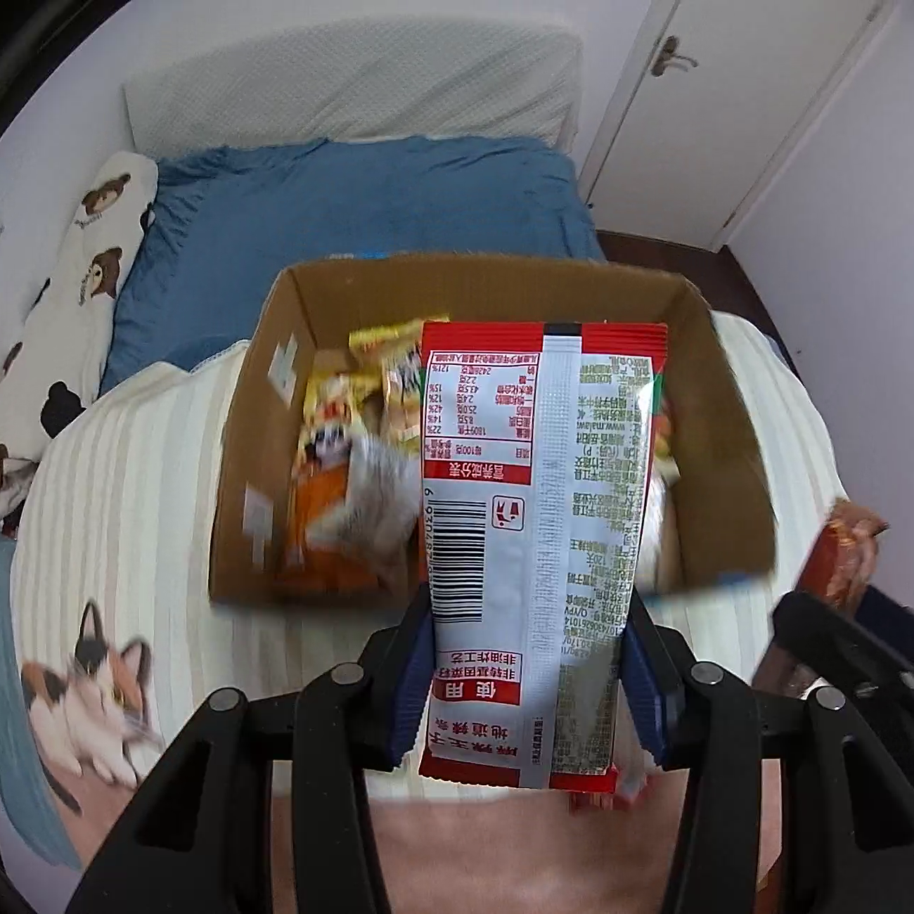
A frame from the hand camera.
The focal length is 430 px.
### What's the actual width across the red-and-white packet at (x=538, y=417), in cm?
Probably around 5.0 centimeters.

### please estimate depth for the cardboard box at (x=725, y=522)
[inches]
It's roughly 11.5 inches from the lens.

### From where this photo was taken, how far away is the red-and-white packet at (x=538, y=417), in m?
I'd estimate 0.098 meters.

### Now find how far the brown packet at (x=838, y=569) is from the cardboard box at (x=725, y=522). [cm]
I get 19.9 centimeters.

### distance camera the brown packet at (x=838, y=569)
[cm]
10.2 centimeters or so.

